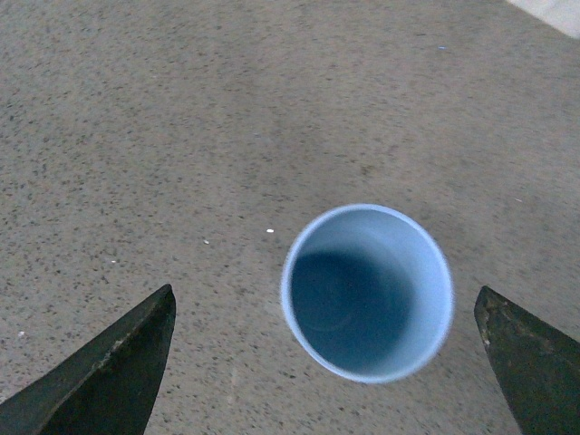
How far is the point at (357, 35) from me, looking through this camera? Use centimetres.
Around 32.7 centimeters
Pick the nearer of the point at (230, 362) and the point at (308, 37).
The point at (230, 362)
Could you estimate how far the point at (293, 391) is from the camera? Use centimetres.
Around 23.7 centimeters
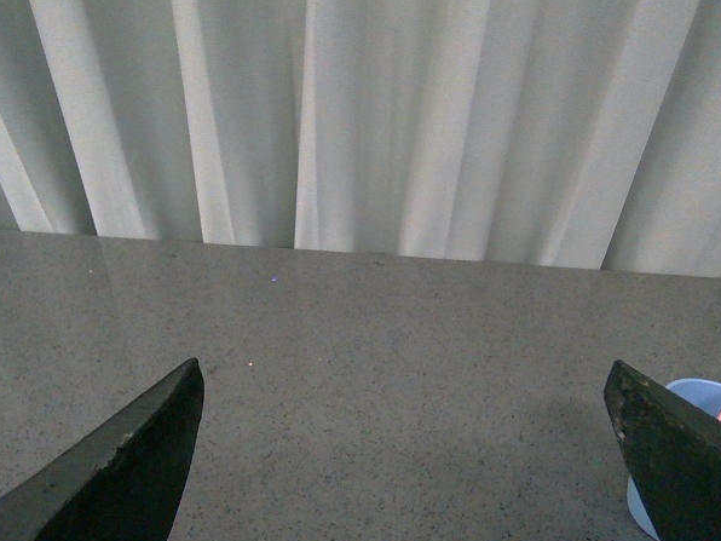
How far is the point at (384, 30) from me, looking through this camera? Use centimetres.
Around 52.8 centimeters
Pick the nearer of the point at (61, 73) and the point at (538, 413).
The point at (538, 413)
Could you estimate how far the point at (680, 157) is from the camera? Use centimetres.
Around 56.9 centimeters
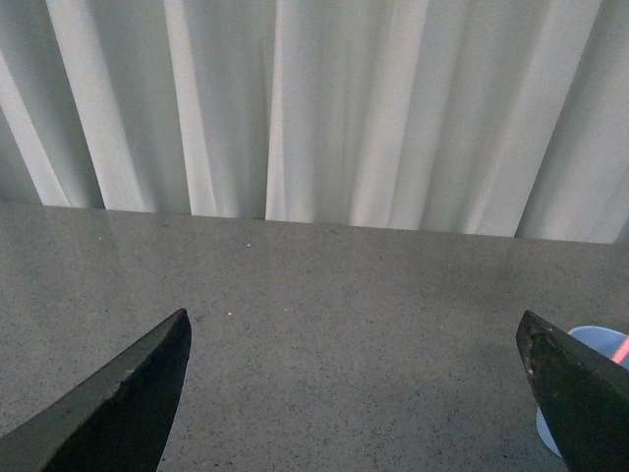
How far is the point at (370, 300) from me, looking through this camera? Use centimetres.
Around 51.0 centimeters
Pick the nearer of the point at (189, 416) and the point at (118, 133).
The point at (189, 416)
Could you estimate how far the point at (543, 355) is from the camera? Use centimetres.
Around 8.8 centimeters
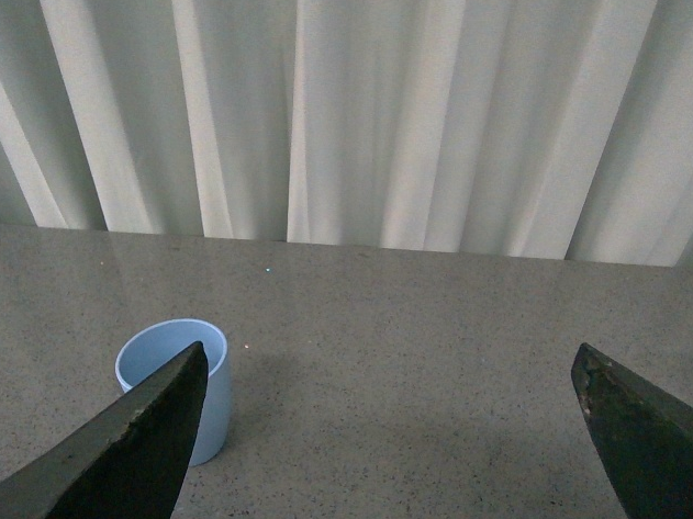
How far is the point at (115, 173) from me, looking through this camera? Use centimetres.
Around 63.3 centimeters
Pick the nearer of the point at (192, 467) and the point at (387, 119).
The point at (192, 467)
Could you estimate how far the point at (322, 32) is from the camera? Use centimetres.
Around 50.4 centimeters
